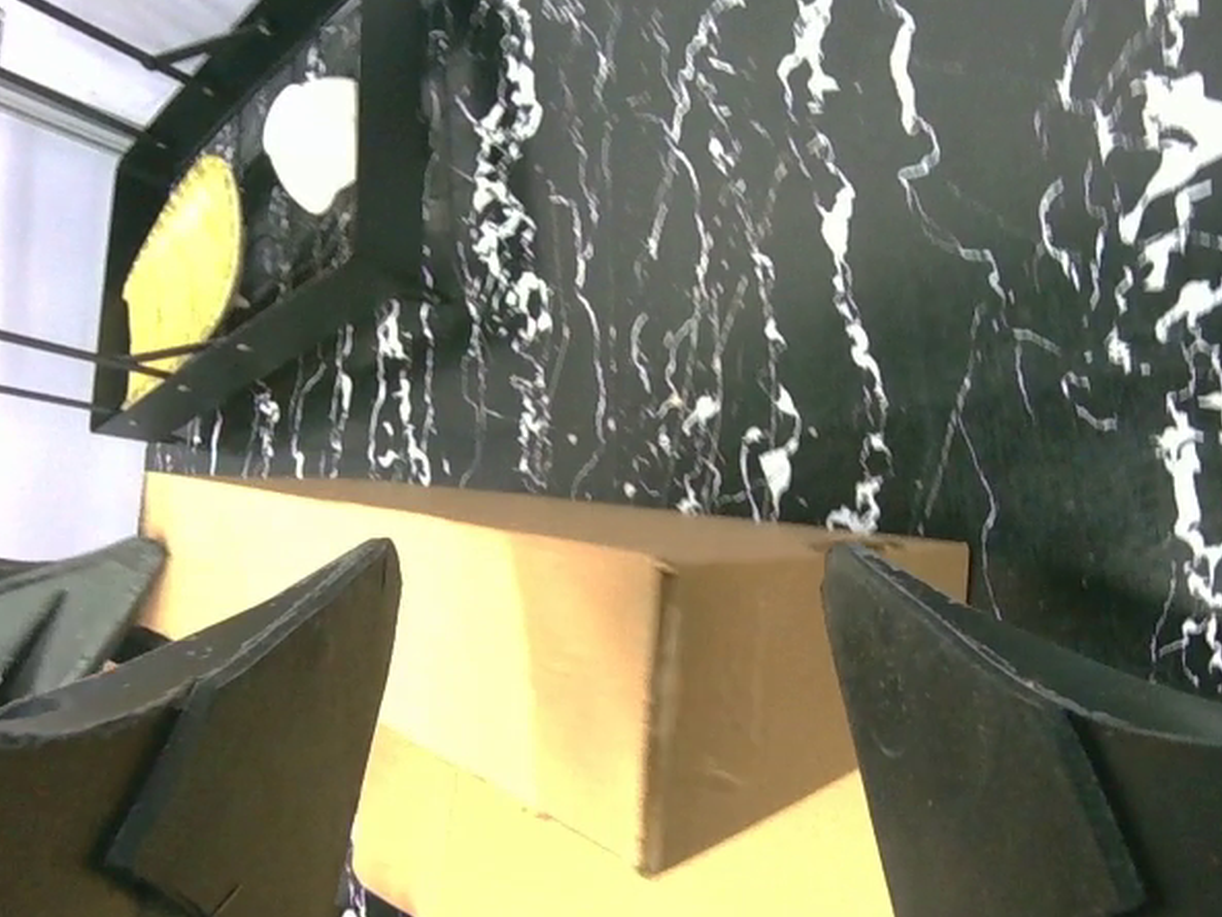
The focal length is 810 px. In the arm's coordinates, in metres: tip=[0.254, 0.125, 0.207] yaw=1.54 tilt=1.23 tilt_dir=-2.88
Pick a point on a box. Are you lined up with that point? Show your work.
Box: pixel (621, 664)
Spot straight below the gripper: (641, 561)
Gap right in the picture ≈ -0.006 m
Gap up in the picture ≈ -0.019 m
Picture right, in the arm's axes = (cos(yaw), sin(yaw)) = (cos(1.54), sin(1.54)) = (0.031, 1.000)
Picture up, in the arm's axes = (-sin(yaw), cos(yaw)) = (-1.000, 0.031)
Move = gap right * picture right + gap up * picture up = -0.006 * (0.031, 1.000) + (-0.019) * (-1.000, 0.031) = (0.019, -0.007) m
Target = tip + move = (0.254, 0.125) + (0.019, -0.007) = (0.273, 0.118) m
Distance to move = sqrt(0.019^2 + (-0.007)^2) = 0.02025 m
Lined up (within 0.02 m)? 0.02025 >= 0.02, so no
